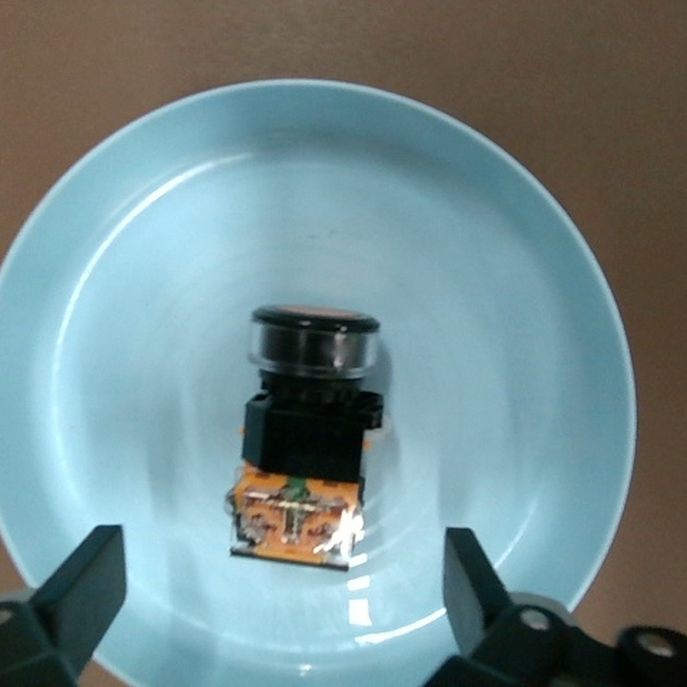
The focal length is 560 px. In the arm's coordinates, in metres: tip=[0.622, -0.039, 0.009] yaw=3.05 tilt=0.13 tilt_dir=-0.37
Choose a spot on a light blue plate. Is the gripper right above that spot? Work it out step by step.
Light blue plate: at (246, 196)
Spot straight below the gripper: (292, 541)
Error right in the image ~ -0.010 m
Error up in the image ~ 0.108 m
Image right, in the arm's axes = (cos(yaw), sin(yaw)) = (cos(3.05), sin(3.05)) = (-0.996, 0.091)
Image up, in the arm's axes = (-sin(yaw), cos(yaw)) = (-0.091, -0.996)
Move = error right * image right + error up * image up = -0.010 * (-0.996, 0.091) + 0.108 * (-0.091, -0.996) = (0.000, -0.108) m
Target = tip + move = (0.622, -0.039) + (0.000, -0.108) = (0.622, -0.147) m
Length of the move = sqrt(0.000**2 + (-0.108)**2) = 0.108 m
Lined up (within 0.02 m)? 0.108 >= 0.02, so no
